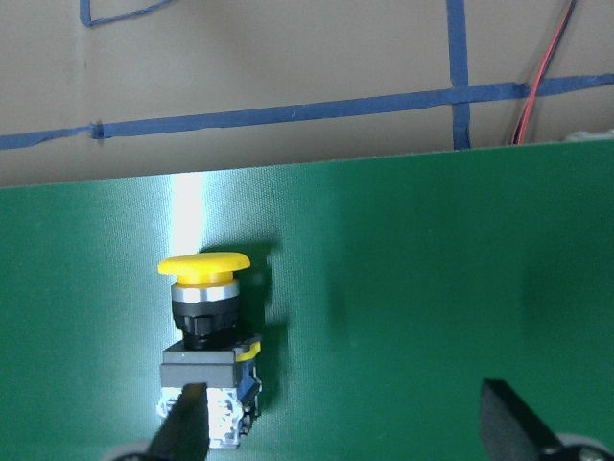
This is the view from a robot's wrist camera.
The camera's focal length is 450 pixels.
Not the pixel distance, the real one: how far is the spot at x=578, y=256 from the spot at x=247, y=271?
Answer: 145 mm
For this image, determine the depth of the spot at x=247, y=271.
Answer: 213 mm
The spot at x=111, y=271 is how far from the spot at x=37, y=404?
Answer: 82 mm
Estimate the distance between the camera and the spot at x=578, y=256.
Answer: 188 mm
